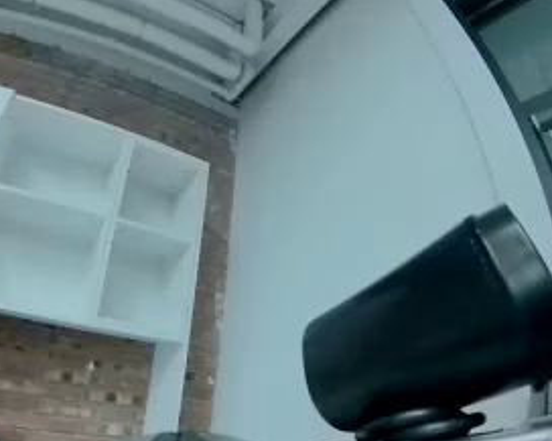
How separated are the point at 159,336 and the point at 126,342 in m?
0.306

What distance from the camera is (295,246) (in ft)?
3.794

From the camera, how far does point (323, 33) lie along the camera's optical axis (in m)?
1.480

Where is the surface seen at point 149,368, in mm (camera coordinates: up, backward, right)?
(-552, -983, -453)

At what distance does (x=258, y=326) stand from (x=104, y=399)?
0.641m

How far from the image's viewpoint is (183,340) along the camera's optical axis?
831 mm

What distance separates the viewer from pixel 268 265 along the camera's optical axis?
122.7 cm

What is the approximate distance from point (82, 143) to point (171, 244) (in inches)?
19.50

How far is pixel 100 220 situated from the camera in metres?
0.815

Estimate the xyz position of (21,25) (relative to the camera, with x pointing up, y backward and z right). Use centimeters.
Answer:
(104.3, -108.0, -113.0)

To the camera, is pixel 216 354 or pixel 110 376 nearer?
pixel 110 376

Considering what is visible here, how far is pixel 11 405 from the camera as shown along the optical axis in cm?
60.8

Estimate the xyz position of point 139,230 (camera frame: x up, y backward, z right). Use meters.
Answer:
(-0.022, -0.879, -0.414)

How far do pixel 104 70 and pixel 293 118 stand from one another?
3.184 ft

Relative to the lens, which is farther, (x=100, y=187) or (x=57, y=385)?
(x=100, y=187)

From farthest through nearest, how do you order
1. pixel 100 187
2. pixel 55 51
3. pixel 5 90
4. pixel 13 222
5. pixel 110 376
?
pixel 55 51 > pixel 100 187 > pixel 110 376 > pixel 13 222 > pixel 5 90

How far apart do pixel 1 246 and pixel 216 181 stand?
1.039 meters

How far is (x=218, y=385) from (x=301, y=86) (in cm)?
140.1

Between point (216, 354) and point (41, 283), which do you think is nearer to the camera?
point (41, 283)

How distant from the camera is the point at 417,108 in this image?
97.7 centimetres

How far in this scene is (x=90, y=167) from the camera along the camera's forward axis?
1045 millimetres

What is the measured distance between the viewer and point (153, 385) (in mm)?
895

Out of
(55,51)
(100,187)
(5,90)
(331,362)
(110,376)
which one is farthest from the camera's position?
(55,51)
